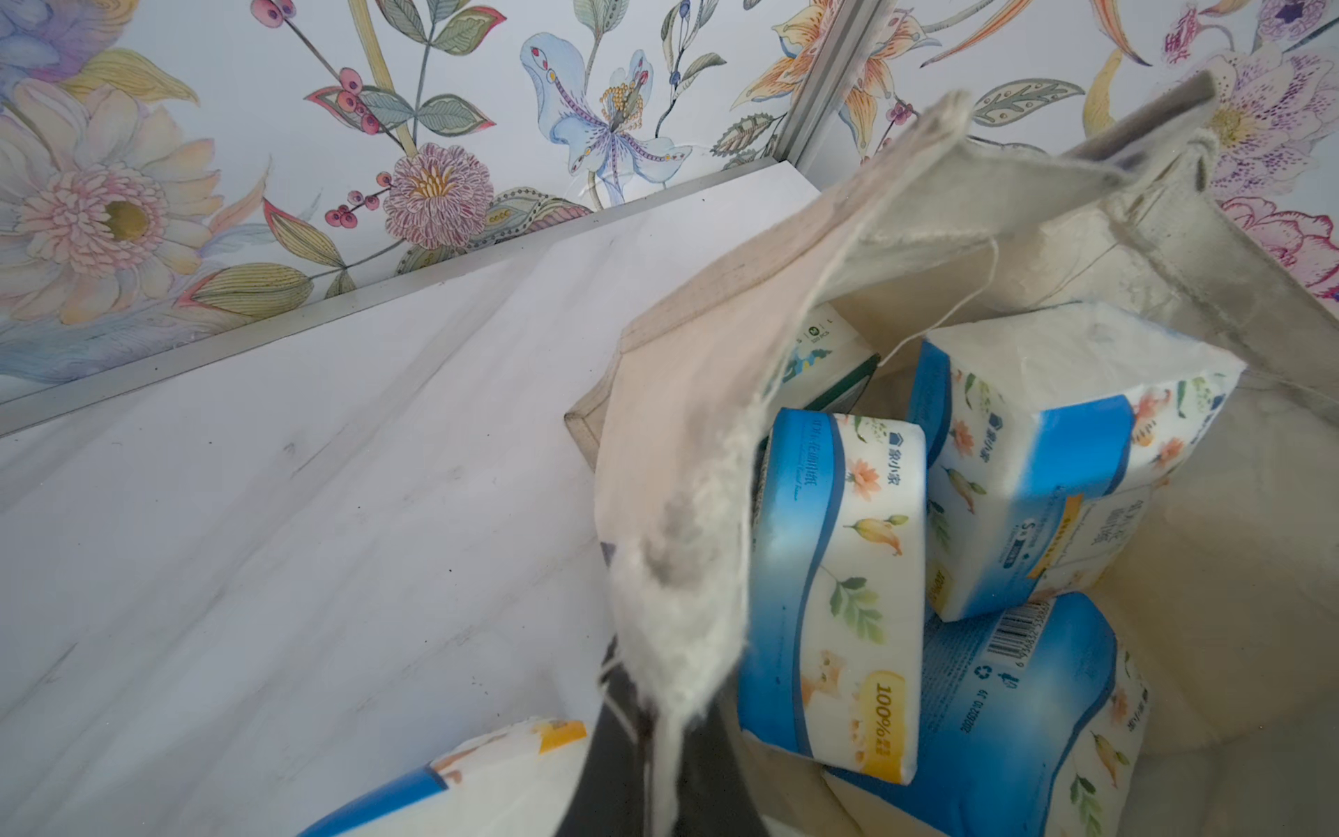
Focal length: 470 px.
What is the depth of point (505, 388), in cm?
34.6
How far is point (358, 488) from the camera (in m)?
0.287
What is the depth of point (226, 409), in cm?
28.8
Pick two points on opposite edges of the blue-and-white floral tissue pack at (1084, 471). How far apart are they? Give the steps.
Real size ≈ 12.4 cm
Opposite edges: (1053, 307), (1103, 570)
Size in pixels = √((1103 - 1053)² + (570 - 307)²) = 268 px
